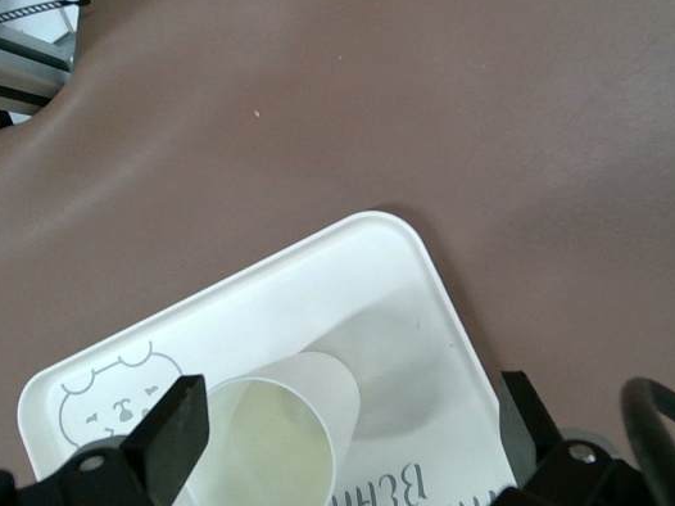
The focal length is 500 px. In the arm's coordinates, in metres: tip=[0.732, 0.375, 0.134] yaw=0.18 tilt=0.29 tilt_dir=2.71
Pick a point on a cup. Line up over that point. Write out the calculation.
Cup: pixel (281, 419)
Spot straight below the gripper: (418, 310)
Gap right in the picture ≈ -0.082 m
Gap up in the picture ≈ -0.063 m
Picture right, in the arm's axes = (cos(yaw), sin(yaw)) = (cos(0.18), sin(0.18)) = (0.984, 0.179)
Picture up, in the arm's axes = (-sin(yaw), cos(yaw)) = (-0.179, 0.984)
Move = gap right × picture right + gap up × picture up = -0.082 × (0.984, 0.179) + (-0.063) × (-0.179, 0.984) = (-0.069, -0.077) m
Target = tip + move = (0.732, 0.375) + (-0.069, -0.077) = (0.663, 0.298) m
Length of the move = √((-0.069)² + (-0.077)²) = 0.103 m
Lined up before the move (within 0.02 m)? 0.103 ≥ 0.02, so no
